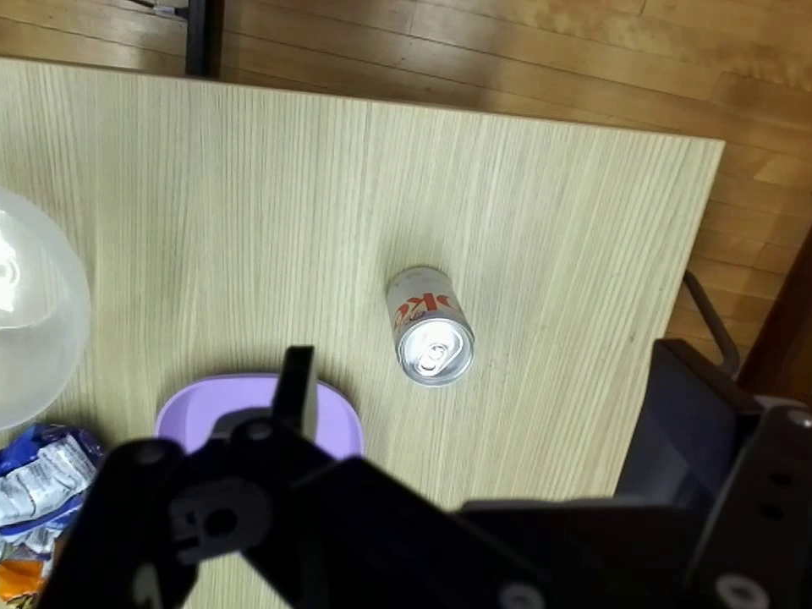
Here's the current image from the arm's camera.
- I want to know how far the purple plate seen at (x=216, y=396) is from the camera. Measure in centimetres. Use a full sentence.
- From where the picture was taken, the purple plate seen at (x=216, y=396) is about 55.8 centimetres away.
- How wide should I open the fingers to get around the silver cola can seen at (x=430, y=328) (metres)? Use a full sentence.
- The silver cola can seen at (x=430, y=328) measures 0.052 metres across.
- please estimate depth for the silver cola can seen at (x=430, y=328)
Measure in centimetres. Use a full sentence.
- Looking through the camera, the silver cola can seen at (x=430, y=328) is about 42.2 centimetres away.
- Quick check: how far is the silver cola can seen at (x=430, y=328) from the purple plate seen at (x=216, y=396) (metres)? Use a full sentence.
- The straight-line distance between the silver cola can seen at (x=430, y=328) and the purple plate seen at (x=216, y=396) is 0.235 metres.
